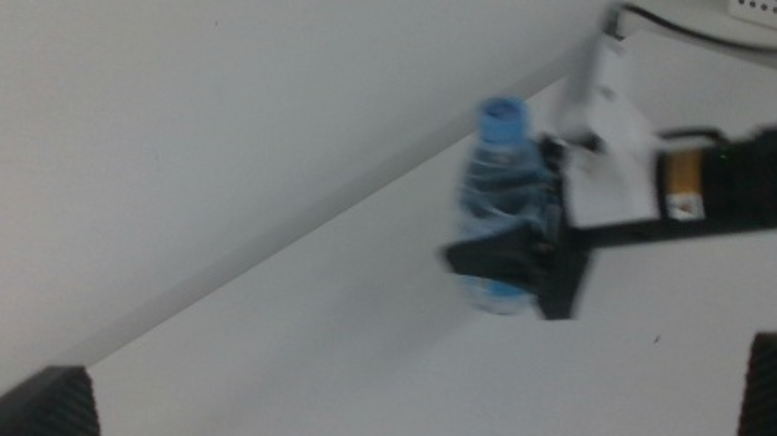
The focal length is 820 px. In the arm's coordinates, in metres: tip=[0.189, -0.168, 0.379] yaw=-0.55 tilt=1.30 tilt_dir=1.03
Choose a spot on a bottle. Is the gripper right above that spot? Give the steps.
Bottle: pixel (498, 199)
Going straight down, the gripper lands: below the picture
Offset right in the picture ≈ 0.060 m
Offset up in the picture ≈ 0.322 m
Picture right, in the arm's axes = (cos(yaw), sin(yaw)) = (cos(-0.55), sin(-0.55)) = (0.853, -0.523)
Picture up, in the arm's axes = (-sin(yaw), cos(yaw)) = (0.523, 0.853)
Move = offset right × picture right + offset up × picture up = 0.060 × (0.853, -0.523) + 0.322 × (0.523, 0.853) = (0.220, 0.243) m
Goal = tip + move = (0.189, -0.168) + (0.220, 0.243) = (0.409, 0.075) m
Length of the move = √(0.220² + 0.243²) = 0.328 m
Lined up (within 0.02 m)? 0.328 ≥ 0.02, so no
